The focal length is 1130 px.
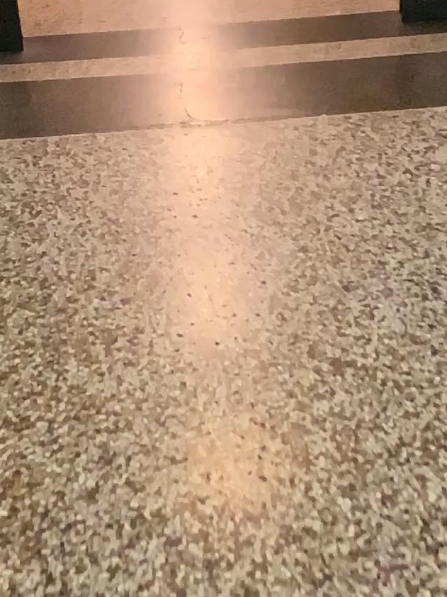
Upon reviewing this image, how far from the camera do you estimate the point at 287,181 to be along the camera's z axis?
3625 millimetres

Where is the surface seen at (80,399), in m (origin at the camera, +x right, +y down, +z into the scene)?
(-0.32, 0.23, 2.54)

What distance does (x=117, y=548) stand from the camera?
2.09m

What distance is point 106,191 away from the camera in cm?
362

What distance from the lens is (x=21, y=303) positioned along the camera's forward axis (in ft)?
9.73

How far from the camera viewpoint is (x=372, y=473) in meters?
2.24

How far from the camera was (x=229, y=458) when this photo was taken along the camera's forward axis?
2319mm

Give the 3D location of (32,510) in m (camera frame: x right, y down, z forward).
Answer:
(-0.37, 0.41, 2.20)

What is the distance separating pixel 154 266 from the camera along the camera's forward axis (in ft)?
10.2

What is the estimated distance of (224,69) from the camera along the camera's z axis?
4.68 meters

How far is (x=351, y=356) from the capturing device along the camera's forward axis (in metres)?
2.64
